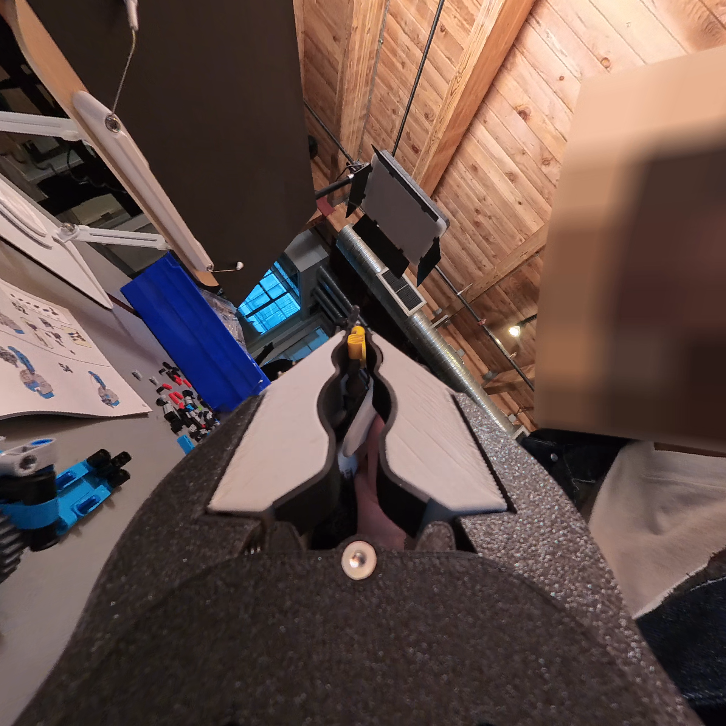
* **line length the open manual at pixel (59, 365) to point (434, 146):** 324 cm
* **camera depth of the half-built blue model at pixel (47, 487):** 10 cm
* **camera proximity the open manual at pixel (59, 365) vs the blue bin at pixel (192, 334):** the open manual
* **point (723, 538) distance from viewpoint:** 22 cm
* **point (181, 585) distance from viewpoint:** 5 cm
